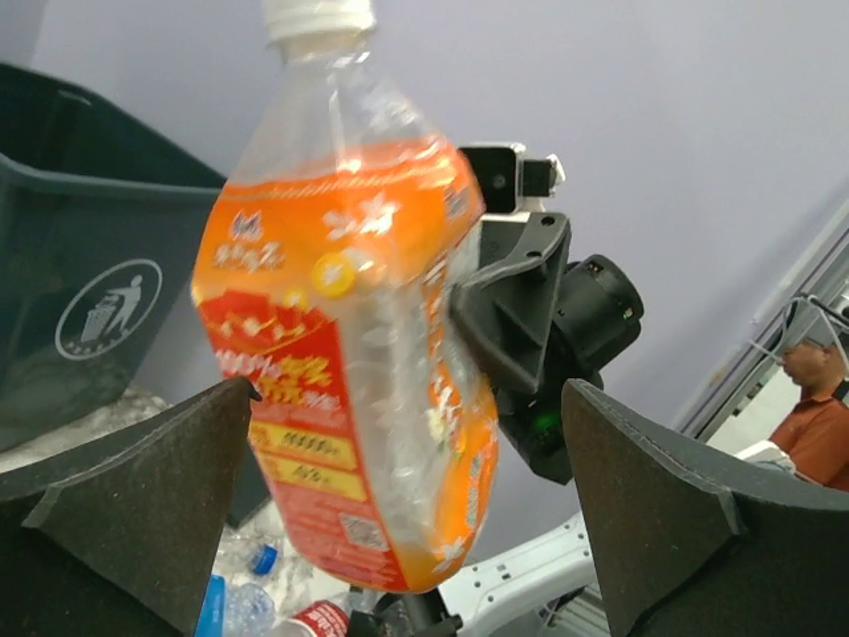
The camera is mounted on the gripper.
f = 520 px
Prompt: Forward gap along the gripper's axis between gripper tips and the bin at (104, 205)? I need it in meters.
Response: That'd be 0.281 m.

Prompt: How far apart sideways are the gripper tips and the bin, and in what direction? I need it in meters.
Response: Best guess: 0.271 m to the left.

